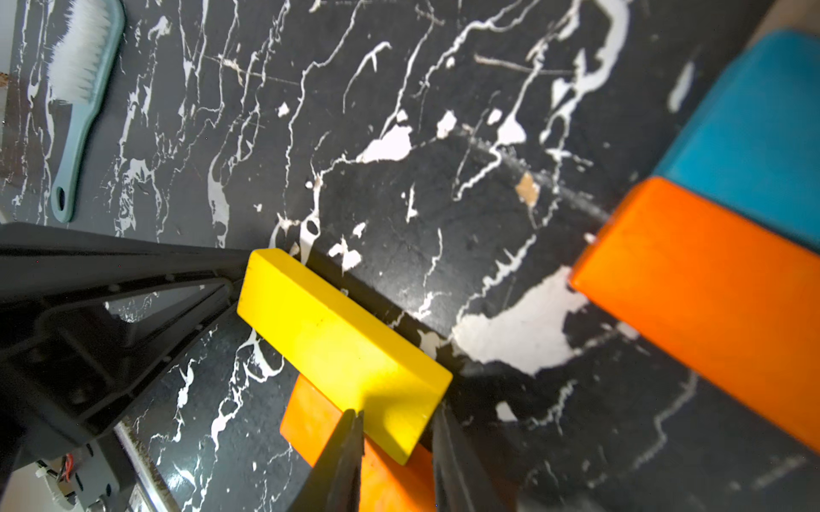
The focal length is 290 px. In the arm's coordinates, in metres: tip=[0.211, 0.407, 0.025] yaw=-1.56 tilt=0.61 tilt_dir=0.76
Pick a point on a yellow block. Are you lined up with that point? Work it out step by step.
Yellow block: pixel (342, 350)
Going straight down, the gripper lands at: (400, 423)
Offset right in the image ≈ -0.015 m
Offset up in the image ≈ 0.024 m
Image right, in the arm's axes = (cos(yaw), sin(yaw)) = (cos(-1.56), sin(-1.56)) = (0.011, -1.000)
Image up, in the arm's axes = (-sin(yaw), cos(yaw)) = (1.000, 0.011)
Move = offset right × image right + offset up × image up = -0.015 × (0.011, -1.000) + 0.024 × (1.000, 0.011) = (0.024, 0.015) m
Target = tip + move = (0.211, 0.407) + (0.024, 0.015) = (0.235, 0.422) m
Length of the move = √(0.024² + 0.015²) = 0.028 m
Lined up (within 0.02 m)? 0.028 ≥ 0.02, so no
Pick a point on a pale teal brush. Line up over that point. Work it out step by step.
Pale teal brush: pixel (84, 88)
Going straight down, the gripper lands at: (400, 423)
Offset right in the image ≈ -0.222 m
Offset up in the image ≈ 0.147 m
Image right, in the arm's axes = (cos(yaw), sin(yaw)) = (cos(-1.56), sin(-1.56)) = (0.011, -1.000)
Image up, in the arm's axes = (-sin(yaw), cos(yaw)) = (1.000, 0.011)
Move = offset right × image right + offset up × image up = -0.222 × (0.011, -1.000) + 0.147 × (1.000, 0.011) = (0.145, 0.224) m
Target = tip + move = (0.211, 0.407) + (0.145, 0.224) = (0.356, 0.631) m
Length of the move = √(0.145² + 0.224²) = 0.267 m
Lined up already (within 0.02 m)? 0.267 ≥ 0.02, so no
